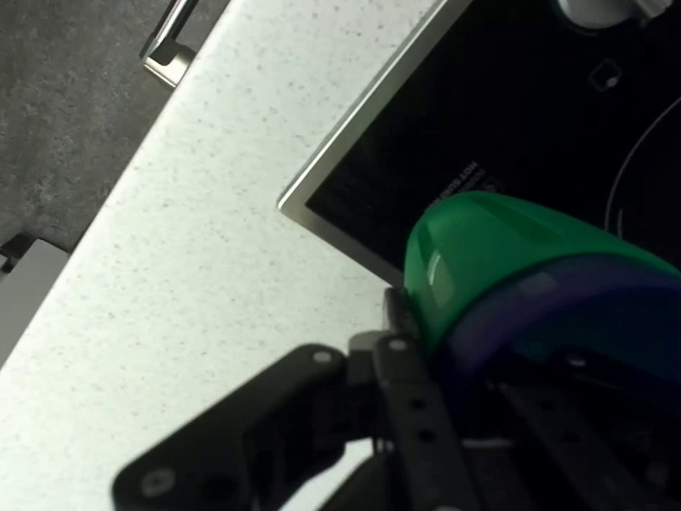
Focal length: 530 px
Q: quick q: point (233,91) under 10 cm from the cam?
A: no
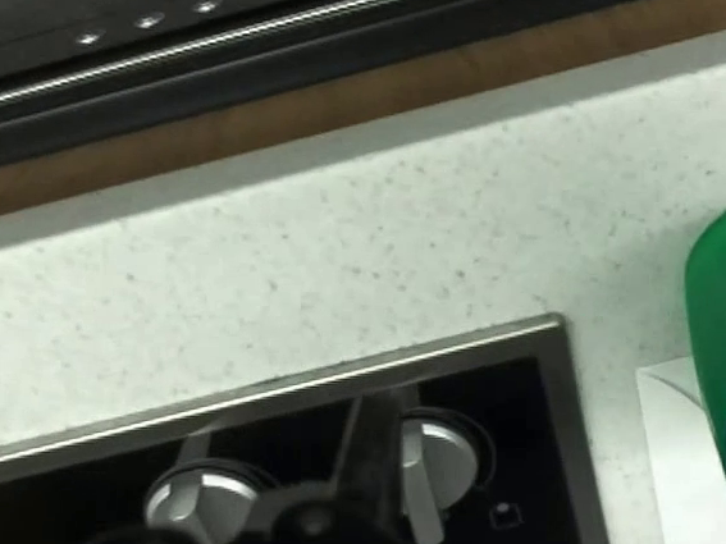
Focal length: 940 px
Q: quick q: point (5,109) under 30 cm from the cam?
A: no
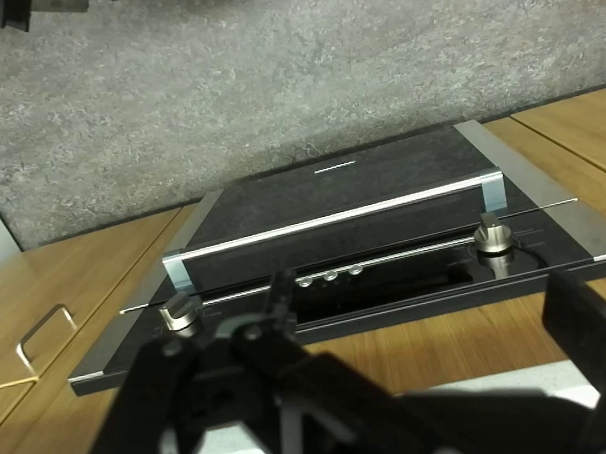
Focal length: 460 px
Q: quick q: point (411,104) under 50 cm from the cam?
A: no
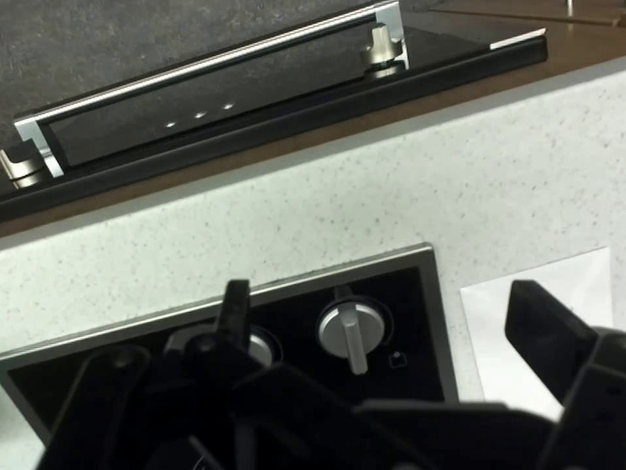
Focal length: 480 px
Q: quick q: point (166,60) under 240 cm from the cam?
A: yes
